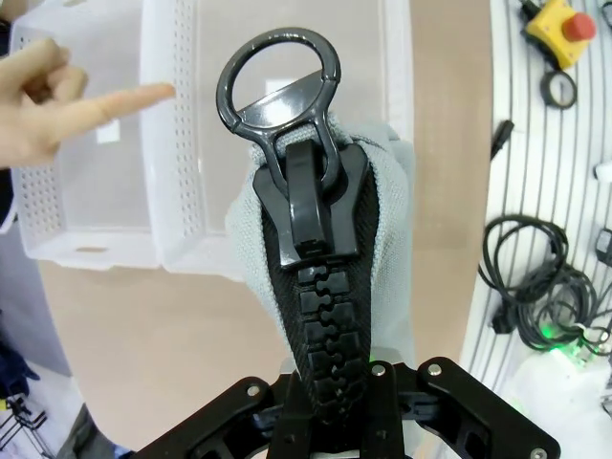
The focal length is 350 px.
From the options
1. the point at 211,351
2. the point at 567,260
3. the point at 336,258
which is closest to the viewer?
the point at 336,258

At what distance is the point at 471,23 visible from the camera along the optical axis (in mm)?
268

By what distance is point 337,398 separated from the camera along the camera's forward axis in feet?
0.288

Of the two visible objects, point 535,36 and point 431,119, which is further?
point 535,36

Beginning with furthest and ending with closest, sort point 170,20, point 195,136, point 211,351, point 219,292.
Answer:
point 211,351 > point 219,292 > point 195,136 > point 170,20

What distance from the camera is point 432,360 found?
0.346ft

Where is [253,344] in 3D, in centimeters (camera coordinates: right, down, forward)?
(-6.5, 13.1, 39.6)

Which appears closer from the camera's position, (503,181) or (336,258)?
(336,258)

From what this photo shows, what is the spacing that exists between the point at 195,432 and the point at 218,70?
321mm

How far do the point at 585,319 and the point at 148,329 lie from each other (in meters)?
0.656

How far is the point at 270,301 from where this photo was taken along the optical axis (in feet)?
0.326

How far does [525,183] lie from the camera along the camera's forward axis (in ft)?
1.415

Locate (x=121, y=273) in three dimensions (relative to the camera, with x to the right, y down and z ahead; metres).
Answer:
(-0.236, 0.048, 0.395)

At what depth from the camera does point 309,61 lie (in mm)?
298

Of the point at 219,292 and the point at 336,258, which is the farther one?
the point at 219,292

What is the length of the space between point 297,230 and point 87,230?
401 millimetres

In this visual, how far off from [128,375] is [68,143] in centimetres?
34.1

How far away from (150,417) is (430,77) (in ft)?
1.990

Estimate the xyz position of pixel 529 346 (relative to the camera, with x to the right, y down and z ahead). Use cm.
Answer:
(36.0, 18.2, 46.6)

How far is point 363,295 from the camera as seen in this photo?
0.093 metres

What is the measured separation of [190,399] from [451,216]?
16.44 inches

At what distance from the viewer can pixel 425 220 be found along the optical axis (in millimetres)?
330

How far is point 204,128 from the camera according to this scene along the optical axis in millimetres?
329
